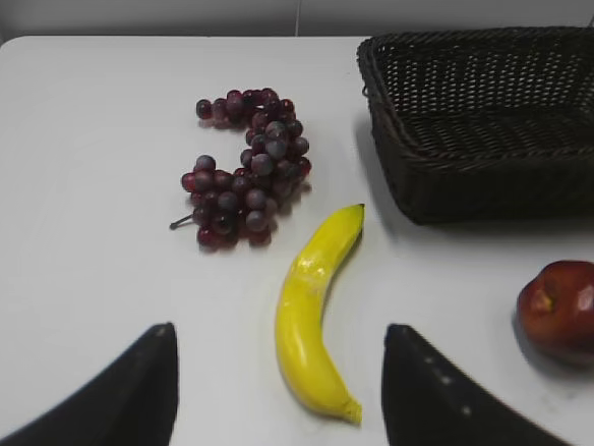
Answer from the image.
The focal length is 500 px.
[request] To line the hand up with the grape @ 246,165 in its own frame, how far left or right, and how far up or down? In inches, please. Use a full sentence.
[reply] The alignment correction needed for the grape @ 246,165 in gripper coordinates is 1.0 inches left and 1.8 inches down.
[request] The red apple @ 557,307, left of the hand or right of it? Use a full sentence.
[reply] To center on the red apple @ 557,307, the arm must translate right.
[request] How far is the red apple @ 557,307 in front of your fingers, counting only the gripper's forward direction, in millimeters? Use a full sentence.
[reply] In the gripper's forward direction, the gap from the tips to the red apple @ 557,307 measures 208 millimeters.
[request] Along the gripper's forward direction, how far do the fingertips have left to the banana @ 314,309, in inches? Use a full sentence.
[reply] The along-axis distance from the fingertips to the banana @ 314,309 works out to 9.0 inches.
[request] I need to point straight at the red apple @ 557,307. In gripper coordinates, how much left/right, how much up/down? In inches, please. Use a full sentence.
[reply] To center the red apple @ 557,307 on the tool axis, the gripper moves 7.7 inches right and 4.1 inches down.
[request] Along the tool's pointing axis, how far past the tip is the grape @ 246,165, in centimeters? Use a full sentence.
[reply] The forward offset of the grape @ 246,165 from the gripper's fingertips along the tool axis is 37.4 centimeters.
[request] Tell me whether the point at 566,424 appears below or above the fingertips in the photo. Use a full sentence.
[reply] In the photo, the point at 566,424 is below the fingertips.
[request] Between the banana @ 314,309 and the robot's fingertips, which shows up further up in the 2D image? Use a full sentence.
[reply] In the 2D image, the banana @ 314,309 appears further up.
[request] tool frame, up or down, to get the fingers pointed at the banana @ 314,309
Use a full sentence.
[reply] To aim directly at the banana @ 314,309, the end effector must shift, in its own frame, down.
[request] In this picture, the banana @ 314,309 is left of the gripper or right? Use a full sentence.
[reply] The side of the gripper that the banana @ 314,309 is on is the right.
